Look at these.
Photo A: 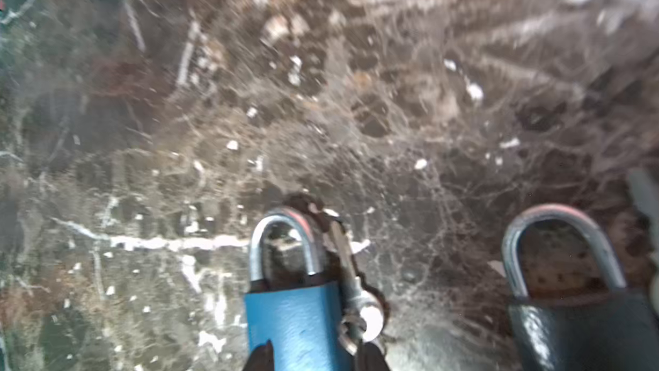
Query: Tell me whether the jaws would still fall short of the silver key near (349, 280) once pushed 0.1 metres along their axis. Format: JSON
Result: {"result": false}
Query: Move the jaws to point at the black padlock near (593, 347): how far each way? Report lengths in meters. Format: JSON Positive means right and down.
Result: {"right_m": 0.071, "down_m": -0.008}
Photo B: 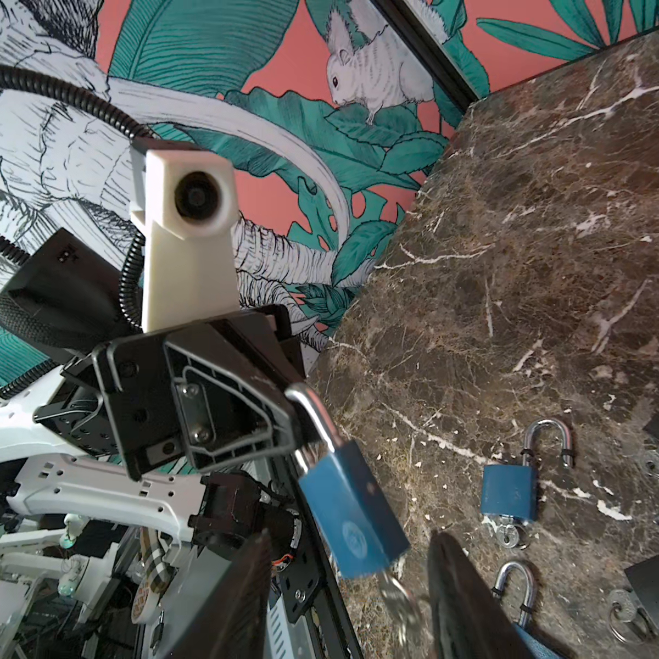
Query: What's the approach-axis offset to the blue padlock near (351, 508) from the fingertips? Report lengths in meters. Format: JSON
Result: {"result_m": 0.018}
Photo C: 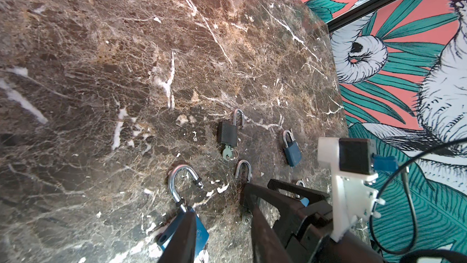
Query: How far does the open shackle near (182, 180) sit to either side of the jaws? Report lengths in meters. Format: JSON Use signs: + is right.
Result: {"right_m": -0.042}
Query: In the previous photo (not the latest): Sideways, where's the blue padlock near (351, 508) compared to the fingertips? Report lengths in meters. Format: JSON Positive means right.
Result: {"right_m": 0.003}
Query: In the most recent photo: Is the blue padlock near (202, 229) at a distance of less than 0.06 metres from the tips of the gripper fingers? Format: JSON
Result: {"result": false}
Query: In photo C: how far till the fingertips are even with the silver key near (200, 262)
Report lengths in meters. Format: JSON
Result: {"result_m": 0.056}
